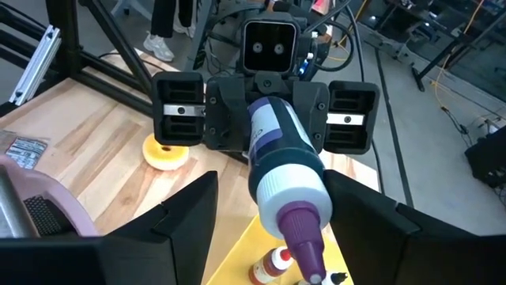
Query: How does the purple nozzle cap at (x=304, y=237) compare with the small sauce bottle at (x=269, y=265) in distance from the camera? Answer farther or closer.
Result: Closer.
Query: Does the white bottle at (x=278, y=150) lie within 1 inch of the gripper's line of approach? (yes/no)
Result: Yes.
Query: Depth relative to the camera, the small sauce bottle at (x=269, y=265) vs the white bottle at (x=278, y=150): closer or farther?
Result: Farther.
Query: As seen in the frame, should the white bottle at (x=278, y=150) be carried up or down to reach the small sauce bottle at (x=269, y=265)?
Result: Down.
